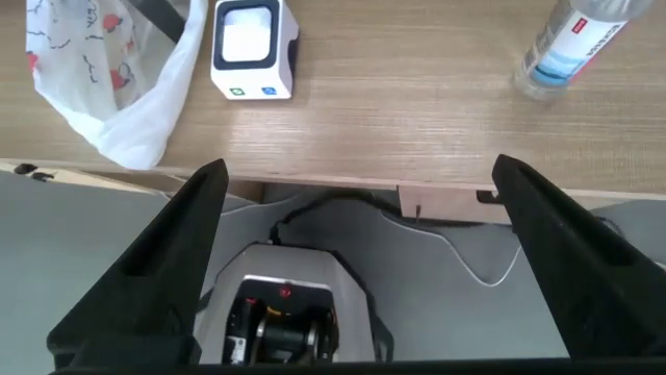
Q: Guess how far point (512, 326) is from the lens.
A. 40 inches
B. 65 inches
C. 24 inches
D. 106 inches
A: A
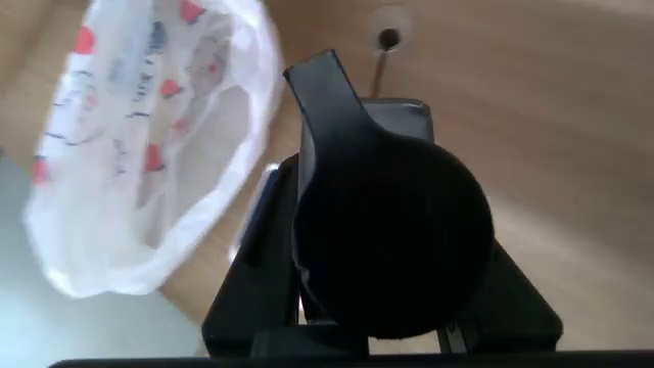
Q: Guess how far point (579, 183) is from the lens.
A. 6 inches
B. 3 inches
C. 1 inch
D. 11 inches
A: D
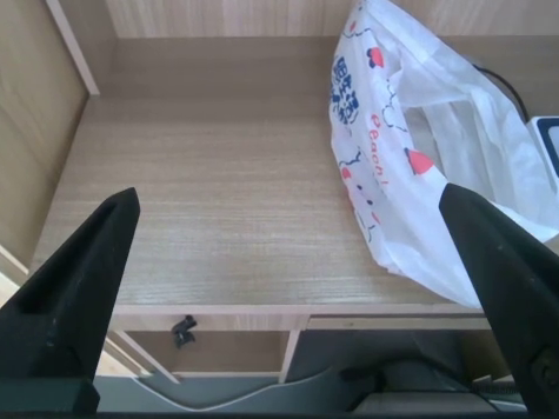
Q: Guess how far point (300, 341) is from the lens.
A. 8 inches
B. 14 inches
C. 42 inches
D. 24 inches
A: C
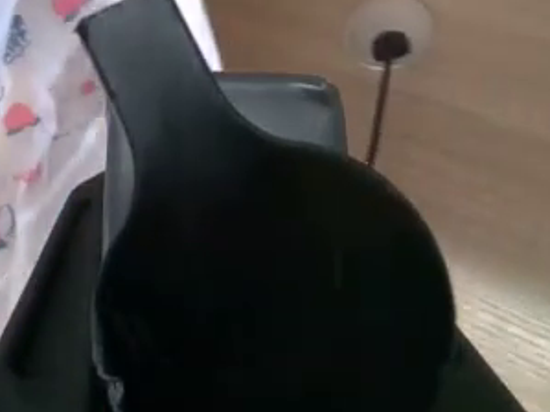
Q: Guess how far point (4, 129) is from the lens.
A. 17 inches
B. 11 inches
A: A
